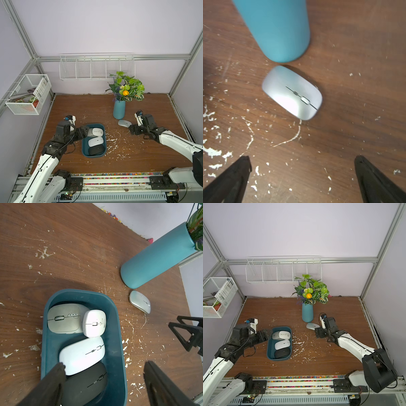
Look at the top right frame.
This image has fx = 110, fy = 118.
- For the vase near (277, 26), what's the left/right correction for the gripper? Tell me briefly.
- About 3.1 cm left.
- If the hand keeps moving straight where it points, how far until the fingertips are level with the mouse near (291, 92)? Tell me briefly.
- 10.8 cm from the fingertips.
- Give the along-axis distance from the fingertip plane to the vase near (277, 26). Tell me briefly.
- Approx. 11.4 cm.
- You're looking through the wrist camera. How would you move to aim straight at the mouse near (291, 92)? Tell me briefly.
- 1.5 cm left and 1.4 cm up, then it's aligned.
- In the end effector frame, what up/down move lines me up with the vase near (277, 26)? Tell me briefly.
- Approximately 10.1 cm up.
